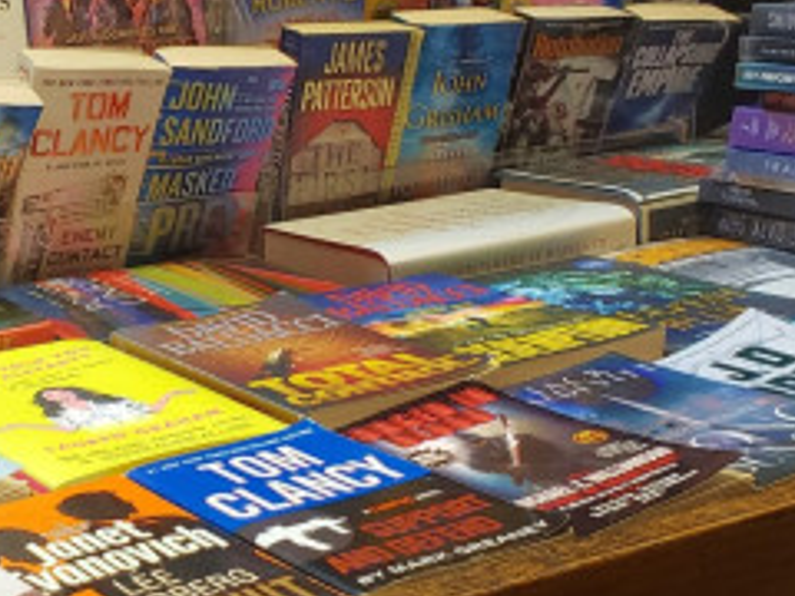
[INFO] measured depth of the hardcover book at (339, 508): 112.9 cm
